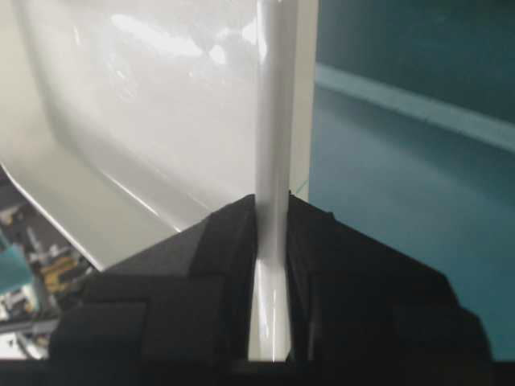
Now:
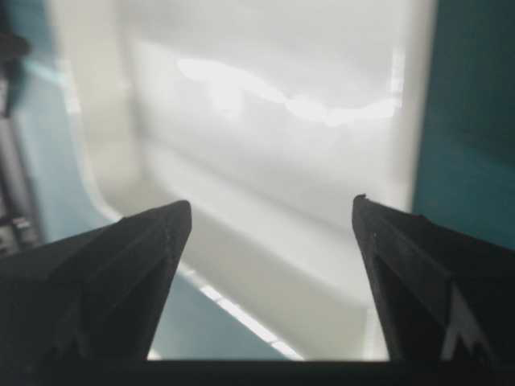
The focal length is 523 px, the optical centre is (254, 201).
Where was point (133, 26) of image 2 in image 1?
out of view
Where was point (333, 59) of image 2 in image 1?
out of view
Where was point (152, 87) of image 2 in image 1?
out of view
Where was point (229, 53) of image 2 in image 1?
out of view
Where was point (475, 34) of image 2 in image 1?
out of view
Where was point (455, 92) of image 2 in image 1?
out of view
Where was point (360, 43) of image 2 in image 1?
out of view
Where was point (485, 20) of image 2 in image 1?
out of view
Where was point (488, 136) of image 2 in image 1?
out of view
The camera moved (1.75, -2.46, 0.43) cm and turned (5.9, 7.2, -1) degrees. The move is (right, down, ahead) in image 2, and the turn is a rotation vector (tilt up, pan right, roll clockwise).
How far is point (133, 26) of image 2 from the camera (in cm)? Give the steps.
In image 1: out of view, so can't triangulate
Estimated depth ≈ 34.2 cm
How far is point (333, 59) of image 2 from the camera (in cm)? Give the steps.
In image 1: out of view, so can't triangulate
Estimated depth ≈ 23.0 cm
